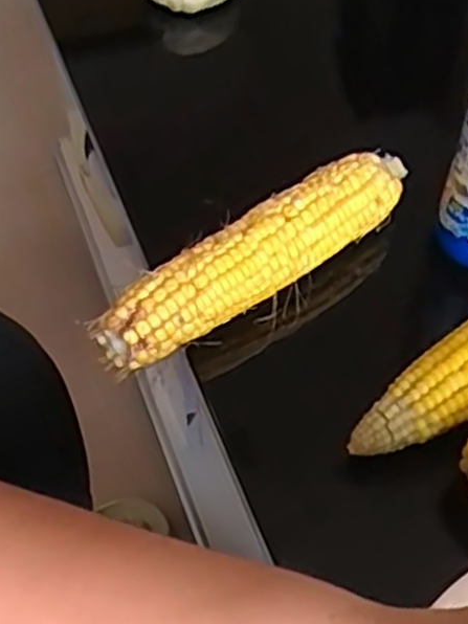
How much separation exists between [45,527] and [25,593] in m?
0.023

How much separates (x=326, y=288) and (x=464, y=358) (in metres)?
0.115

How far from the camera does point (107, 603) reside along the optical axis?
8.32 inches

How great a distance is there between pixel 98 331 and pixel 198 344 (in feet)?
0.168

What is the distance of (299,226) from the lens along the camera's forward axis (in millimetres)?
412

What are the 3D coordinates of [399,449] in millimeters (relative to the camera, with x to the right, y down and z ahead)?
(78, 64, 360)

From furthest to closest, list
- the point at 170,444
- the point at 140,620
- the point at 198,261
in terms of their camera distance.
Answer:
the point at 170,444
the point at 198,261
the point at 140,620

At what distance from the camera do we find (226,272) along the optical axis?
39.3 centimetres

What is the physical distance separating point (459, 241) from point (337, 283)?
0.233 feet

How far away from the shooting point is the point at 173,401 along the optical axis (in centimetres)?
73.8

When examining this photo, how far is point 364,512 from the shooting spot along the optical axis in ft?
1.185

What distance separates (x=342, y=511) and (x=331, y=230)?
149mm

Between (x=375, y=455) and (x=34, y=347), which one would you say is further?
(x=34, y=347)

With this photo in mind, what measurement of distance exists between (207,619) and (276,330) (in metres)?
0.248

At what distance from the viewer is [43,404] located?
0.489 m

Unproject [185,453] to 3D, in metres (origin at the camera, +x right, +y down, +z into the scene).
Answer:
(-0.048, 0.142, 0.771)

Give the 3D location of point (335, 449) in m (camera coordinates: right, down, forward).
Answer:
(0.048, 0.064, 0.360)

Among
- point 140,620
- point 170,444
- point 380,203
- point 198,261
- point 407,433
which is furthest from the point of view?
point 170,444

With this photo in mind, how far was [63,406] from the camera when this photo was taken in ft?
1.620

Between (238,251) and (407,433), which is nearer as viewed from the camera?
(407,433)

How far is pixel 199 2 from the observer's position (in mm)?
607

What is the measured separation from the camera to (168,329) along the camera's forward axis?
1.256ft

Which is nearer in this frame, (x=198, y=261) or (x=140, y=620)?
(x=140, y=620)
